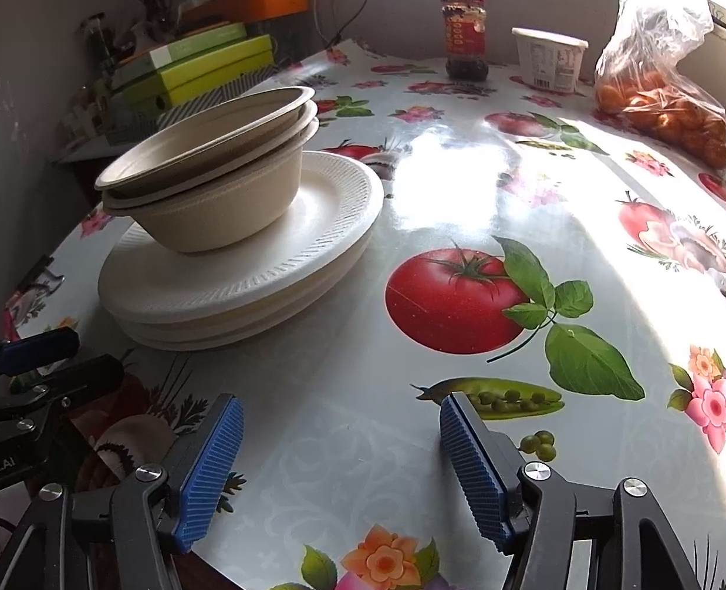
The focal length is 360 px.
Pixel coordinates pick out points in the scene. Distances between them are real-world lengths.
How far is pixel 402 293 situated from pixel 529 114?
30.7 cm

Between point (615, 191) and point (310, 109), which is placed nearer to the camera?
point (310, 109)

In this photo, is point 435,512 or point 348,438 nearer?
point 435,512

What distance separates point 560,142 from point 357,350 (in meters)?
0.28

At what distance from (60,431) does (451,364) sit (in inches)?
7.76

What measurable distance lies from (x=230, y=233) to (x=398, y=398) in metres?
0.11

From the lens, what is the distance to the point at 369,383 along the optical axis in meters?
0.14

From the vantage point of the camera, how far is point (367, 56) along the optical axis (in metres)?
0.61

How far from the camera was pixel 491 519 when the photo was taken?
0.07m

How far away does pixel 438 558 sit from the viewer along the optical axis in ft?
0.29

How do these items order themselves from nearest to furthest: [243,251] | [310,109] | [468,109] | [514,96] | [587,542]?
[587,542] < [310,109] < [243,251] < [468,109] < [514,96]

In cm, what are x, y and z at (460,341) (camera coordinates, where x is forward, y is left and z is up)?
(14.8, -4.1, -1.9)

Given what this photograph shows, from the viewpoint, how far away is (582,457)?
104mm

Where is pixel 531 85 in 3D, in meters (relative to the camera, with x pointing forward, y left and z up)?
(0.433, -0.257, 0.313)

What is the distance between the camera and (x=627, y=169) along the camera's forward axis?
242 mm

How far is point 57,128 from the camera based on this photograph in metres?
0.69

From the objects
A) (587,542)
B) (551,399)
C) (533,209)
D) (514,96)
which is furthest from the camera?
(514,96)

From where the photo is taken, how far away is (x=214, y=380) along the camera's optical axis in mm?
147

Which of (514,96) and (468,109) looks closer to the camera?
(468,109)

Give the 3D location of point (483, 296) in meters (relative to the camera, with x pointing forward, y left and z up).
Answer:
(0.164, -0.057, 0.000)

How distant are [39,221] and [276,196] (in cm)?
108.2

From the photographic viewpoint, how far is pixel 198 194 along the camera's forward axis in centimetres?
13.4

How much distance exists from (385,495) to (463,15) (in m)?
0.55
